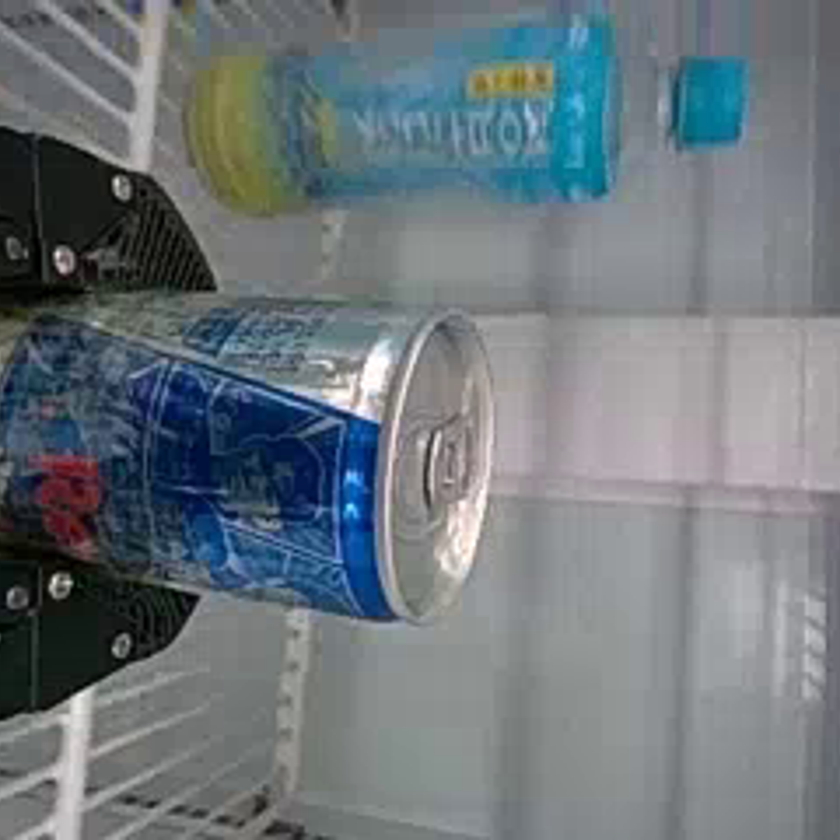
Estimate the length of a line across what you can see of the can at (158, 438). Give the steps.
Actual size ≈ 5.0 cm
Endpoints: (147, 579), (170, 296)
Size in pixels = √((170 − 147)² + (579 − 296)²) = 284 px
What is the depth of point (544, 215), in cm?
42.3
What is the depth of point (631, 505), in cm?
38.5
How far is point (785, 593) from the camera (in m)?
0.362
